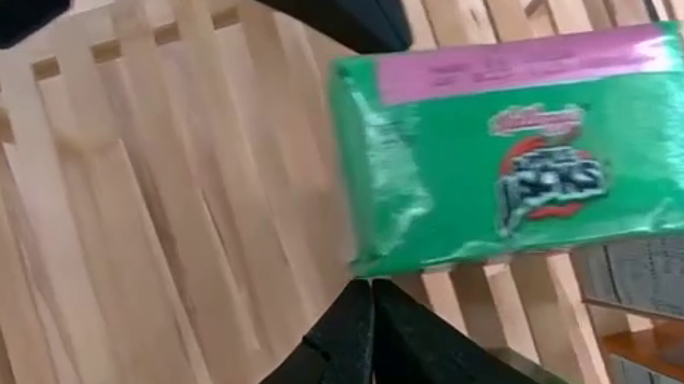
Query: nearer the camera? the point at (494, 93) or the point at (616, 383)
Result: the point at (494, 93)
Query: Is the point at (435, 374) more in the foreground than the green box at (519, 149)?
Result: yes
Query: For my depth test, please say which of the point at (528, 327) and the point at (492, 62) is the farther object.
Result: the point at (528, 327)
Query: Which is closer: the point at (84, 235), the point at (497, 238)?
Result: the point at (497, 238)
